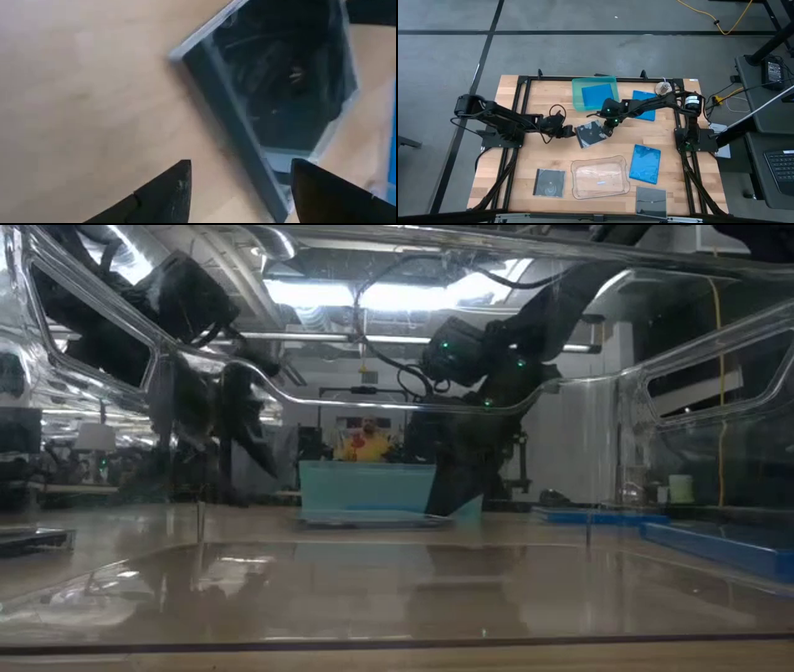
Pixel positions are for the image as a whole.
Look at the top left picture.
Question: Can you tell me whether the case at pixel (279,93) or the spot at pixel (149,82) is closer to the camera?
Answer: The closer one is the spot at pixel (149,82).

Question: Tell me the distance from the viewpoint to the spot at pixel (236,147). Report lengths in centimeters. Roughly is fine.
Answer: 16 cm, roughly.

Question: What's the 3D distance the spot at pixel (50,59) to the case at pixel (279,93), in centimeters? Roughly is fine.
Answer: 13 cm

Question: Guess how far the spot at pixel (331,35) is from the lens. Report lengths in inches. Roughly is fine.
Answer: The camera is 9 in from the spot at pixel (331,35).

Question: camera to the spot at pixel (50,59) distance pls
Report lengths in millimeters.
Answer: Close to 92 mm.

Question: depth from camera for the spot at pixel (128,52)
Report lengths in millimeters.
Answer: The camera is 110 mm from the spot at pixel (128,52).

